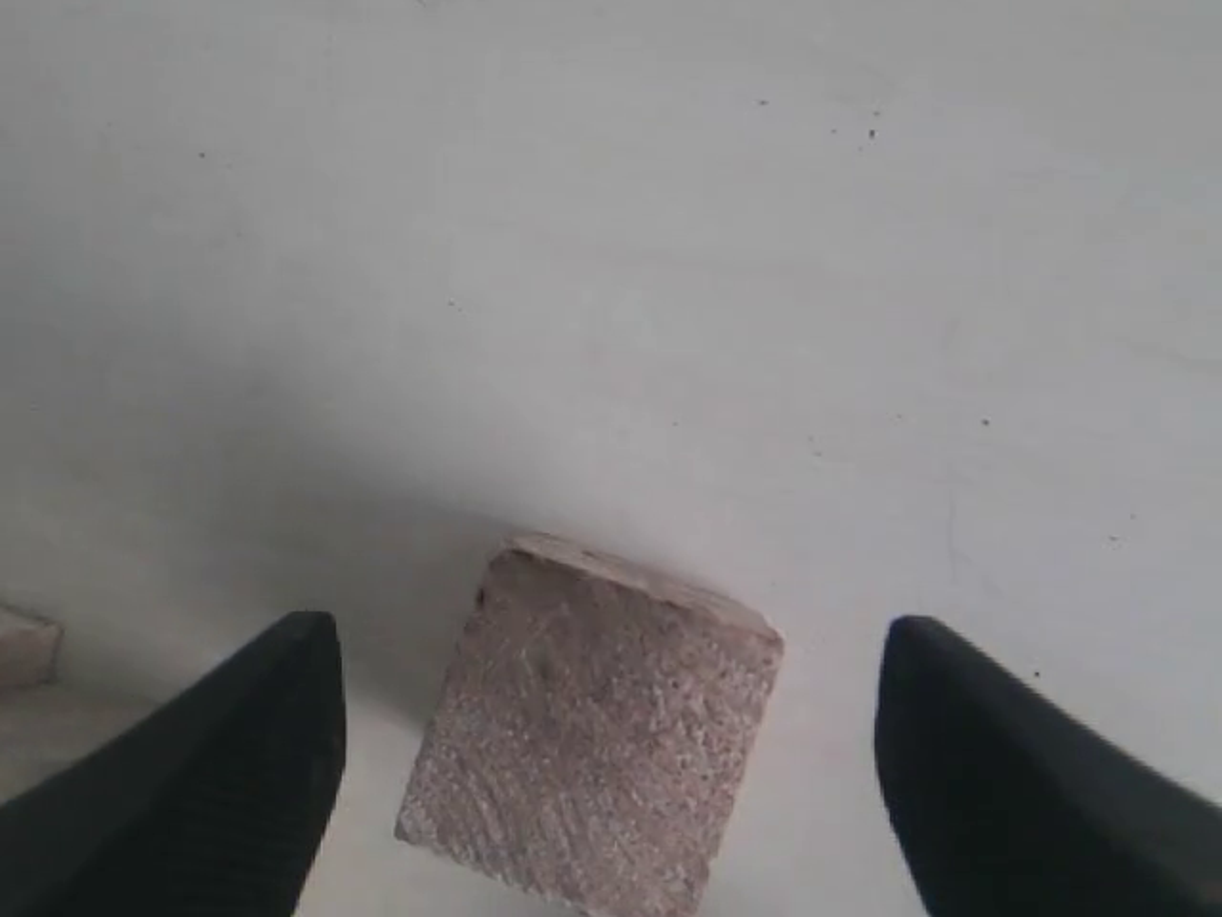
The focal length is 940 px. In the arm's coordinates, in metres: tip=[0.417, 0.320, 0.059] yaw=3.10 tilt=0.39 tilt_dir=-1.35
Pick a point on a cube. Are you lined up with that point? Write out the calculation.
Cube: at (579, 768)
Where the gripper would land: (617, 636)
Gap right in the picture ≈ -0.005 m
Gap up in the picture ≈ -0.020 m
Picture right, in the arm's axes = (cos(yaw), sin(yaw)) = (cos(3.10), sin(3.10)) = (-0.999, 0.042)
Picture up, in the arm's axes = (-sin(yaw), cos(yaw)) = (-0.042, -0.999)
Move = gap right * picture right + gap up * picture up = -0.005 * (-0.999, 0.042) + (-0.020) * (-0.042, -0.999) = (0.006, 0.020) m
New position = tip + move = (0.417, 0.320) + (0.006, 0.020) = (0.423, 0.340) m
Length of the move = sqrt(0.006^2 + 0.020^2) = 0.021 m
Lined up (within 0.02 m)? 0.021 >= 0.02, so no
